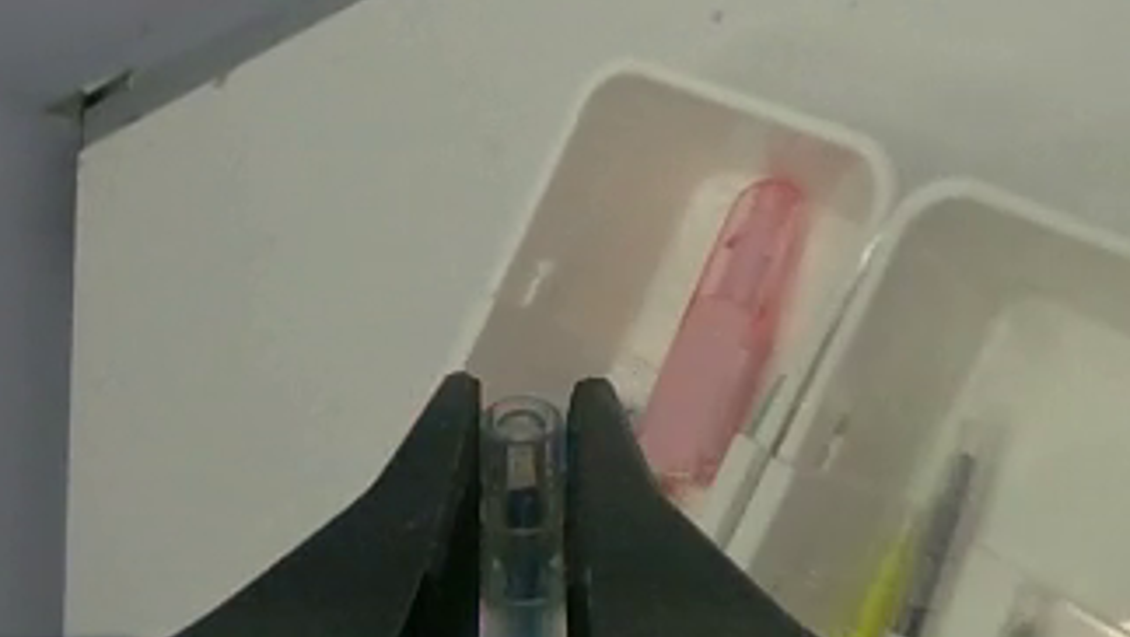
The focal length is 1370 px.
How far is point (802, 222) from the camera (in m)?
0.366
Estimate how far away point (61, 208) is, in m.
0.620
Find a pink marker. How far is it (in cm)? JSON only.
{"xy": [711, 372], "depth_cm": 36.5}
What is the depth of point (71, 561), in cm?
52.2
